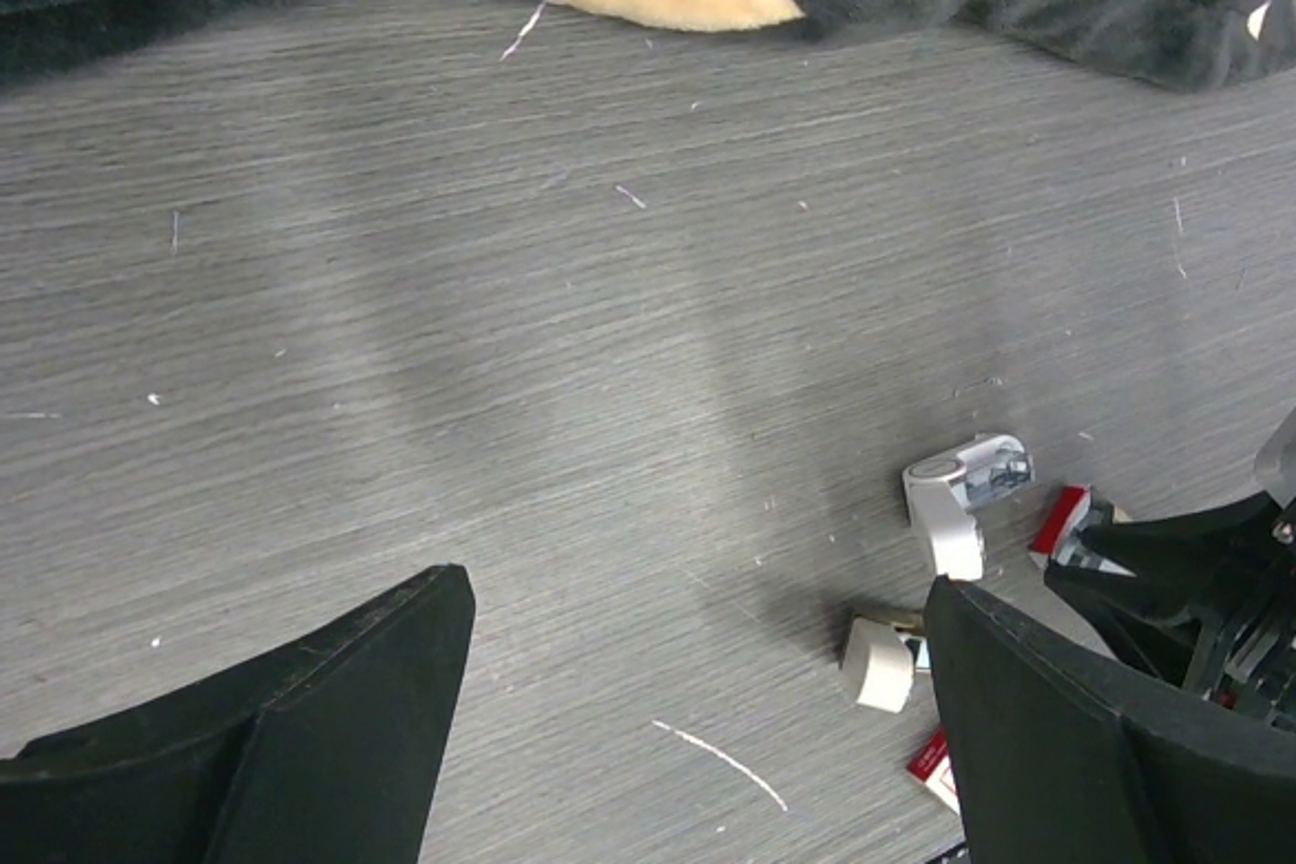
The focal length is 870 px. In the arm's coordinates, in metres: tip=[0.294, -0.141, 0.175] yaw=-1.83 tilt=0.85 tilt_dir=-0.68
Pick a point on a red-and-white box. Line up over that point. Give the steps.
Red-and-white box: at (932, 765)
Where the gripper would land: (500, 481)
Offset right in the image ≈ 0.186 m
Offset up in the image ≈ -0.134 m
Image right, in the arm's axes = (cos(yaw), sin(yaw)) = (cos(-1.83), sin(-1.83)) = (-0.256, -0.967)
Image up, in the arm's axes = (-sin(yaw), cos(yaw)) = (0.967, -0.256)
Move = offset right × image right + offset up × image up = 0.186 × (-0.256, -0.967) + (-0.134) × (0.967, -0.256) = (-0.177, -0.146) m
Target = tip + move = (0.294, -0.141) + (-0.177, -0.146) = (0.117, -0.287) m
Distance to move = √((-0.177)² + (-0.146)²) = 0.229 m
Lined up to begin with (within 0.02 m)? 0.229 ≥ 0.02, so no
